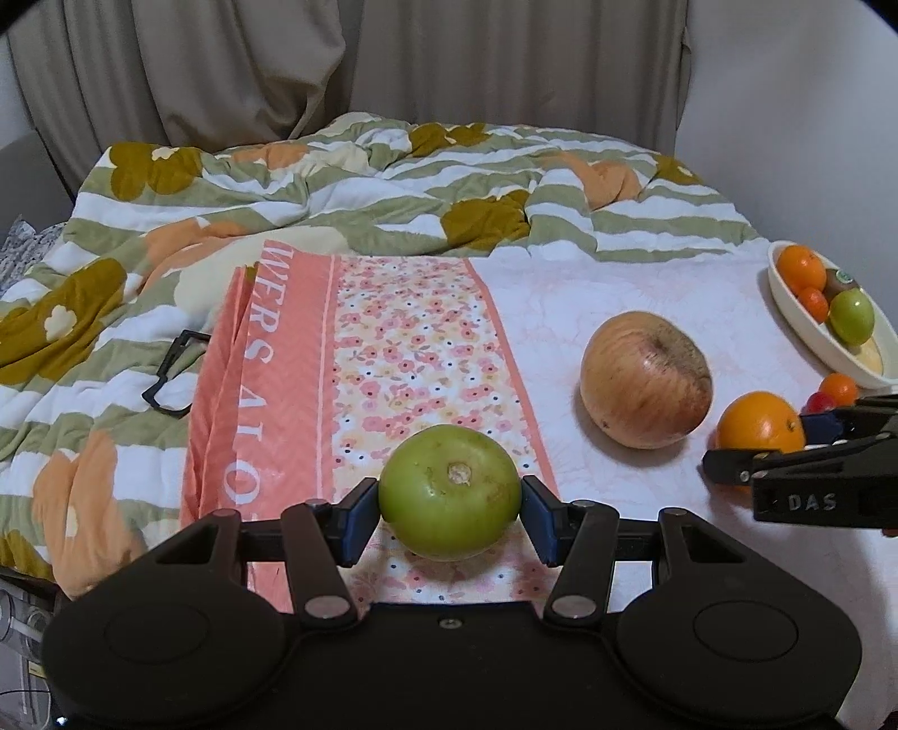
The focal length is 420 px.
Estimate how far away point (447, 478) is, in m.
0.137
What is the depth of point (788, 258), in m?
0.296
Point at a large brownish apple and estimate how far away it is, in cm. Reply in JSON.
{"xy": [646, 388], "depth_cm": 17.3}
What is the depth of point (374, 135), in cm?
90.2
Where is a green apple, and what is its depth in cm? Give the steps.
Location: (450, 487)
Edges: (400, 541), (497, 443)
Size in the image = sqrt((497 - 400)^2 + (541 - 443)^2) = 138 px
Physical size ≈ 4.9 cm
Distance = focal length * physical size / size in the image = 420 * 4.9 / 138 = 14.9 cm
